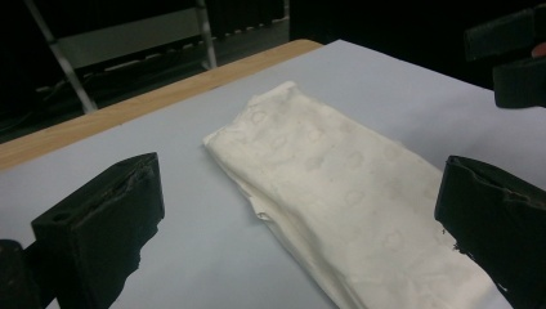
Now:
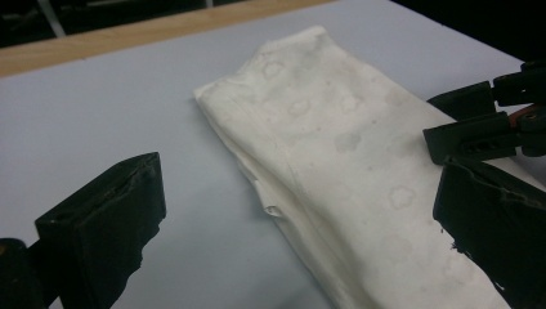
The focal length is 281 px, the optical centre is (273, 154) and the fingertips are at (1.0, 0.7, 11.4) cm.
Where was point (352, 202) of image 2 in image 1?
[317, 204]
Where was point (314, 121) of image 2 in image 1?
[290, 151]
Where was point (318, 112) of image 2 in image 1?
[292, 144]
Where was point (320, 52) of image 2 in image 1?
[291, 100]
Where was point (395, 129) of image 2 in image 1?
[348, 149]
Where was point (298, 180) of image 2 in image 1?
[278, 193]
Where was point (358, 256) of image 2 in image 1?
[322, 240]
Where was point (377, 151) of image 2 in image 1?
[336, 167]
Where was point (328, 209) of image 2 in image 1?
[299, 210]
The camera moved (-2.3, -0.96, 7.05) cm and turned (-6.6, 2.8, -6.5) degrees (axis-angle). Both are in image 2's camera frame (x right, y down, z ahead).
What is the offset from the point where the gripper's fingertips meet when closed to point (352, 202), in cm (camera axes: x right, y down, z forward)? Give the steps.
In image 1: (317, 204)
Lens distortion: small
Without the rotation = (317, 204) rotated by (6.6, -2.8, 6.5) degrees = (299, 175)
Shift in x = 299 - 352 = -53 px
Pixels from centre = 299 - 273 = 26 px
Depth = (focal length * move right - pixels from centre * move ahead) / shift = (281 * (-2.3) - 26 * 7.05) / (-53) = (-646.3 - 183.3) / (-53) = -829.6 / (-53) = 15.7 cm
Right of the camera = (x - centre x) * depth / focal length = (352 - 273) * 15.7 / 281 = 4.4 cm
Down from the camera = (y - centre y) * depth / focal length = (202 - 154) * 15.7 / 281 = 2.7 cm
From the fingertips = (right, down, depth) - fingertips = (4.4, 2.7, 15.7) - (1.0, 0.7, 11.4) = (3.4, 2.0, 4.3) cm
Is that point where the fingertips would close? no
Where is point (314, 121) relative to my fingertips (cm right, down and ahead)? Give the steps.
In image 1: (290, 151)
Lens distortion: small
Without the rotation = (290, 151) rotated by (6.6, -2.8, 6.5) degrees = (278, 120)
Shift in x = 278 - 314 = -36 px
Pixels from centre = 278 - 273 = 5 px
Depth = (focal length * move right - pixels from centre * move ahead) / shift = (281 * (-2.3) - 5 * 7.05) / (-36) = (-646.3 - 35.25) / (-36) = -681.55 / (-36) = 18.9 cm
Right of the camera = (x - centre x) * depth / focal length = (314 - 273) * 18.9 / 281 = 2.8 cm
Down from the camera = (y - centre y) * depth / focal length = (121 - 154) * 18.9 / 281 = -2.2 cm
From the fingertips = (right, down, depth) - fingertips = (2.8, -2.2, 18.9) - (1.0, 0.7, 11.4) = (1.8, -2.9, 7.5) cm
Is that point where the fingertips would close? no
